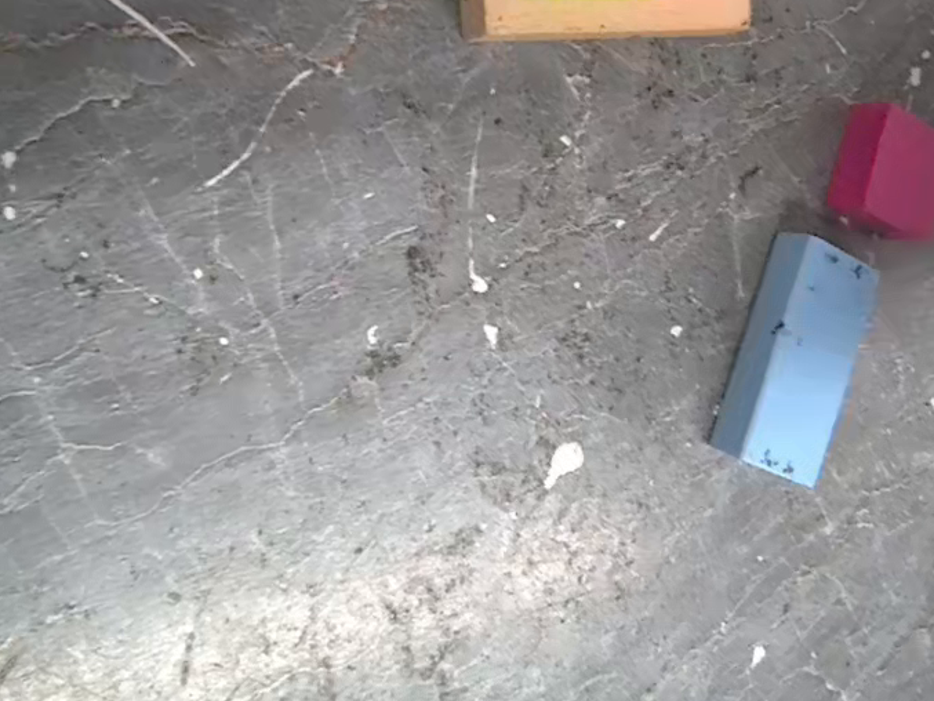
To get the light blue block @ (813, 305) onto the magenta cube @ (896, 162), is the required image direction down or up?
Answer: up
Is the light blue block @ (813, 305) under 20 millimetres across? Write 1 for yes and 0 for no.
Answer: 0
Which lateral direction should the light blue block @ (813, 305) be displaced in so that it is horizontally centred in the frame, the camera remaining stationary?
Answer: left
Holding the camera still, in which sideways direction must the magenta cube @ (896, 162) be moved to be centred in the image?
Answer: left
